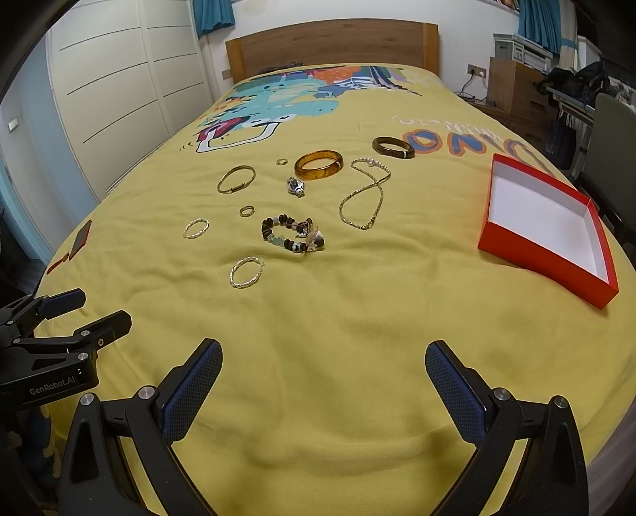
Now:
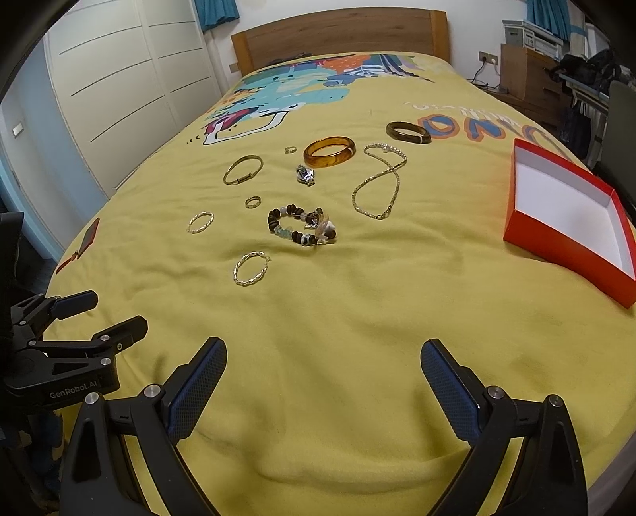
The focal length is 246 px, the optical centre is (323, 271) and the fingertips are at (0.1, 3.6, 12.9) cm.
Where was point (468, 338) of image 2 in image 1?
[446, 336]
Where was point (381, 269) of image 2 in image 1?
[366, 275]
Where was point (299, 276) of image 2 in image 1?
[292, 280]
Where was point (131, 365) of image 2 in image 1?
[131, 364]
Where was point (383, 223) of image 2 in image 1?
[368, 233]
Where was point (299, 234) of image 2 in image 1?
[291, 242]
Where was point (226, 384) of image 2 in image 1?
[227, 380]
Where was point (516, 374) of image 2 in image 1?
[494, 370]
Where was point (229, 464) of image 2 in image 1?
[227, 457]
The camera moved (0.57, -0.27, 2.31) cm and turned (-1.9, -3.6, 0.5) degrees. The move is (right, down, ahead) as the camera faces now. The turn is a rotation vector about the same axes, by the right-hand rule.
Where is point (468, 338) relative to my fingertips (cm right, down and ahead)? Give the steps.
Match in image 1: (446, 336)
Lens distortion: too large to triangulate
Depth ~ 13.9 cm
Right of the camera ~ 9.6 cm
Down from the camera ~ 4.5 cm
From the fingertips = (right, down, depth) - fingertips = (9.6, 4.5, 13.9) - (0.1, 3.6, 12.9) = (9.5, 0.9, 1.0) cm
Between the fingers? no
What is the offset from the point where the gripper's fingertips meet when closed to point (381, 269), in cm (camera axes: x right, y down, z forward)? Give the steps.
Match in image 1: (366, 275)
Lens distortion: small
Without the rotation = (366, 275) rotated by (1.9, 3.6, -0.5) degrees = (382, 266)
Shift in y = 266 - 269 = -3 px, too small to triangulate
Depth ~ 19.1 cm
Right of the camera = (x - centre x) * depth / focal length = (381 - 323) * 19.1 / 246 = 4.5 cm
Down from the camera = (y - centre y) * depth / focal length = (269 - 271) * 19.1 / 246 = -0.2 cm
From the fingertips = (right, down, depth) - fingertips = (4.5, -0.2, 19.1) - (0.1, 3.6, 12.9) = (4.4, -3.8, 6.2) cm
Between the fingers? no
